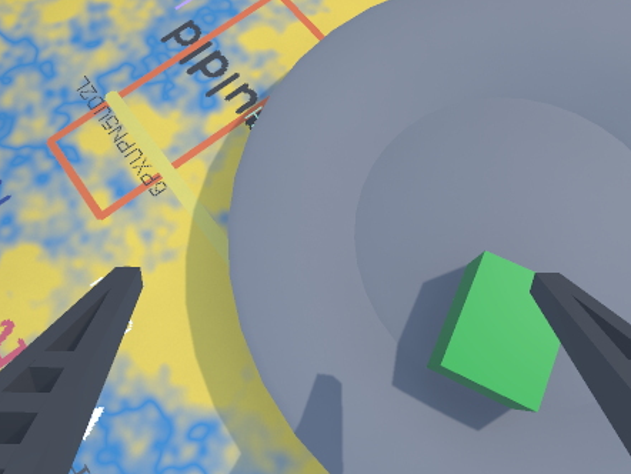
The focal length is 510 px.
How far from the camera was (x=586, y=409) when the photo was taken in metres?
0.161

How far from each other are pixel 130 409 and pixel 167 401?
1.2 cm

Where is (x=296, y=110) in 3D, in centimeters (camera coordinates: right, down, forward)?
(-0.7, -4.4, 17.4)

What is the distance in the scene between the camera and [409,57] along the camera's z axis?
185 mm

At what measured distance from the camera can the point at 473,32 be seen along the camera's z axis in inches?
7.36

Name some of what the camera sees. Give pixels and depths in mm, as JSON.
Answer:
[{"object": "plate", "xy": [518, 173], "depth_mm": 182}, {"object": "block", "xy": [497, 336], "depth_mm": 148}]

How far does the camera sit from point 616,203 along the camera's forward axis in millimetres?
179

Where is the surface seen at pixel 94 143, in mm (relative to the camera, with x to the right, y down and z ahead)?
(-85, -36, 190)

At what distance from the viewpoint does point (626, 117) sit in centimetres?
18.5

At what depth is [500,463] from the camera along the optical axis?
0.151 metres

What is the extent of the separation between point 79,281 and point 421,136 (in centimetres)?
13.2

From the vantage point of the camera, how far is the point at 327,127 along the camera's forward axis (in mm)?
178

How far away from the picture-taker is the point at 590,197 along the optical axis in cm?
17.9
